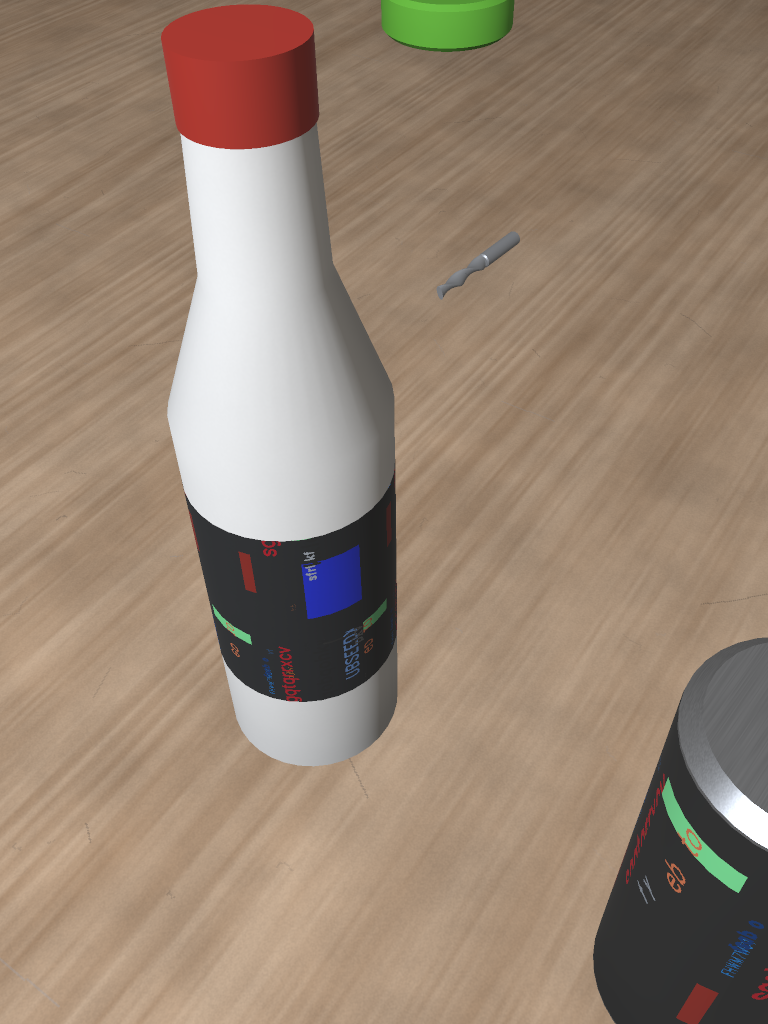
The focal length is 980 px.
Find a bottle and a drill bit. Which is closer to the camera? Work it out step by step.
Bottle: at (280, 400), depth ≈ 23.0 cm
Drill bit: at (480, 262), depth ≈ 54.9 cm
Comparison: 23.0 < 54.9
Closer: bottle
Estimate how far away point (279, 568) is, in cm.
26.2
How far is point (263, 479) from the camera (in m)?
0.239
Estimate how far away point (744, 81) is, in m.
0.727
